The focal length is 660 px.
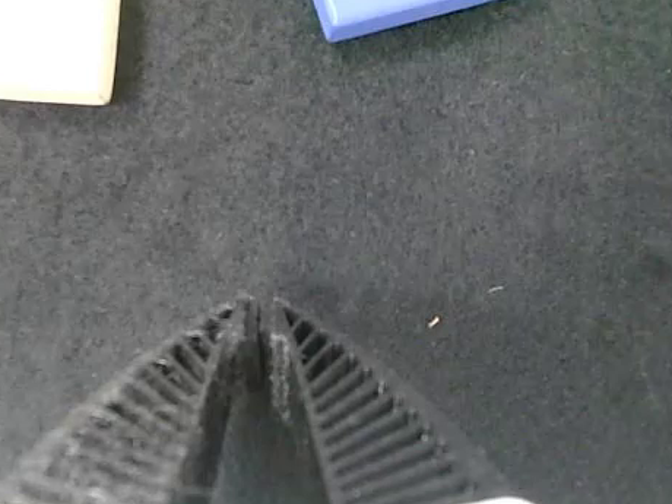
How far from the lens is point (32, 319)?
14.0cm

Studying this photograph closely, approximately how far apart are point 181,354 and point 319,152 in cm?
5.6

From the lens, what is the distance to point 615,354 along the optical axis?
14.8 centimetres

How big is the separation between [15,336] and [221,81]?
0.232ft

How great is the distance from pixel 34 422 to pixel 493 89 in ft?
0.402

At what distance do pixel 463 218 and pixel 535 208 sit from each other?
0.63 inches

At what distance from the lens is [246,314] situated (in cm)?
12.7

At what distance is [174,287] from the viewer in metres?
0.142

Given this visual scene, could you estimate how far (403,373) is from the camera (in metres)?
0.144

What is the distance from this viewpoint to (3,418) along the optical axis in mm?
138

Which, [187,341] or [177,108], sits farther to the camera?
[177,108]

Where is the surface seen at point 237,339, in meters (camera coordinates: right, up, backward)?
(-0.018, -0.016, -0.118)

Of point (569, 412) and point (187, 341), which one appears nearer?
point (187, 341)

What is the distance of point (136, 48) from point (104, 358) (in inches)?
2.68

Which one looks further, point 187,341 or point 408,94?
point 408,94

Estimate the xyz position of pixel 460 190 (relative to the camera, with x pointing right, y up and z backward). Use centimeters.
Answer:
(2.7, 1.4, -14.7)

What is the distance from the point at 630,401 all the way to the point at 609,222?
0.038 meters

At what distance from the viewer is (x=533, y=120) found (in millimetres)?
149

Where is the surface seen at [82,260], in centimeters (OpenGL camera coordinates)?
(-5.5, -0.2, -14.1)

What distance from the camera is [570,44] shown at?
150 millimetres

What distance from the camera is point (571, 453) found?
14.6 cm
